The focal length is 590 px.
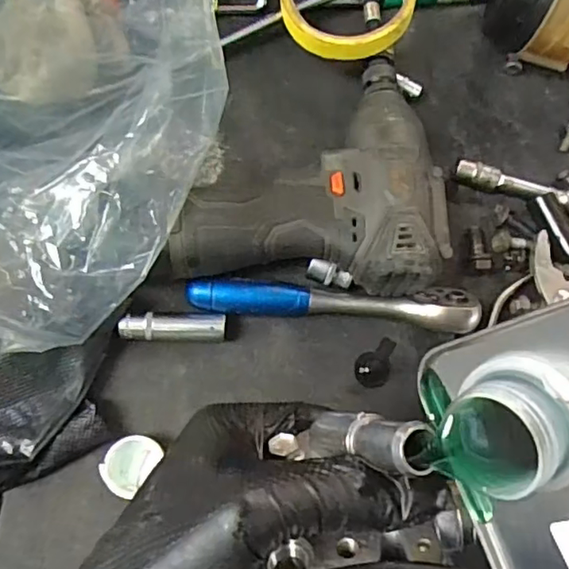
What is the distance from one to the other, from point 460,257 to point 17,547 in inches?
12.82

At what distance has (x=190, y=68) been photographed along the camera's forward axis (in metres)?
0.339

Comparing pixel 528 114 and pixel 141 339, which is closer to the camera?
pixel 141 339

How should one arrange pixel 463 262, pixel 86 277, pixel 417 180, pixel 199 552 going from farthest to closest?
1. pixel 463 262
2. pixel 417 180
3. pixel 86 277
4. pixel 199 552

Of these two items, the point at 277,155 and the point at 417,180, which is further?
the point at 277,155

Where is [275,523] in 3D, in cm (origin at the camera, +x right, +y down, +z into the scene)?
(-0.3, 7.4, 18.4)

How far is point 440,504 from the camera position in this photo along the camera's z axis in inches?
8.11

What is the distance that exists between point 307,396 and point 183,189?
0.148m

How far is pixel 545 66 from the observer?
1.370ft

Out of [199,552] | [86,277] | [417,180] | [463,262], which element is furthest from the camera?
[463,262]

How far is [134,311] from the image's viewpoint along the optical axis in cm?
35.9

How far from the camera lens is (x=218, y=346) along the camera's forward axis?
36.7 centimetres

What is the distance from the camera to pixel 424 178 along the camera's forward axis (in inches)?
13.72

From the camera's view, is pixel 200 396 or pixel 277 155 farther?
pixel 277 155

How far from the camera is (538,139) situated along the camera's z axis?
0.415 metres

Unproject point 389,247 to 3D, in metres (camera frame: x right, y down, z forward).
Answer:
(0.058, -0.021, 0.329)

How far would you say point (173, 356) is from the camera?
0.364 meters

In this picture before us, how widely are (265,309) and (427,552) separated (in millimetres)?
190

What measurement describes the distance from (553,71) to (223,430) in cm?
35.4

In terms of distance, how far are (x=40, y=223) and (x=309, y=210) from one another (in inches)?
5.80

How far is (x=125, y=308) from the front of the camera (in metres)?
0.356

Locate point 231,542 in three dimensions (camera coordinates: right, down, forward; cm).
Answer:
(-1.6, 7.9, 18.0)

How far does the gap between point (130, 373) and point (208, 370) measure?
48mm
